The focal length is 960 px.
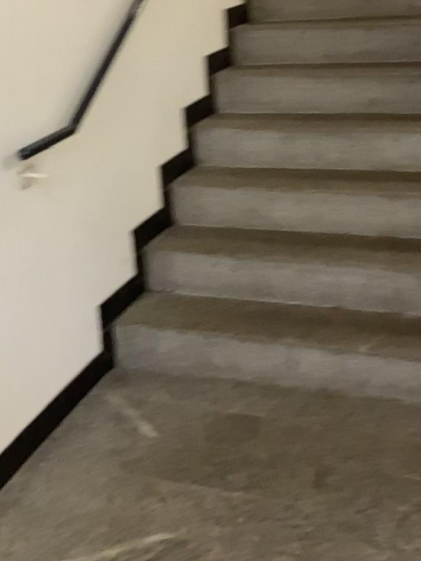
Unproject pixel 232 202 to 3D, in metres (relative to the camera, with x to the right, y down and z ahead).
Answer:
(0.08, -0.29, 3.59)

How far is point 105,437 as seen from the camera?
282 centimetres

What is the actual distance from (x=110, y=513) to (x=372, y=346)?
3.37ft

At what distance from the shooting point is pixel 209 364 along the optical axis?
3099 millimetres

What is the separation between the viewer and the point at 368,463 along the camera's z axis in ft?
8.72

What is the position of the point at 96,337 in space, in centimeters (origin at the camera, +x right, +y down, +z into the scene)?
(-37, 19, 316)

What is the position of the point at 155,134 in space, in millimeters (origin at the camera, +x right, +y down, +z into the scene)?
(-202, -540, 3499)

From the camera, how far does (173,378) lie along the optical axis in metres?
3.13

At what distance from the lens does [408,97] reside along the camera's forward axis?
3.85 m

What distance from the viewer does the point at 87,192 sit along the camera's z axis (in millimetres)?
3010

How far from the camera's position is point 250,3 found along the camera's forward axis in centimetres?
463

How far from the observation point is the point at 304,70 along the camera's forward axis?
4119 millimetres

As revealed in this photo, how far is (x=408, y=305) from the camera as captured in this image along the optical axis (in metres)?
3.10
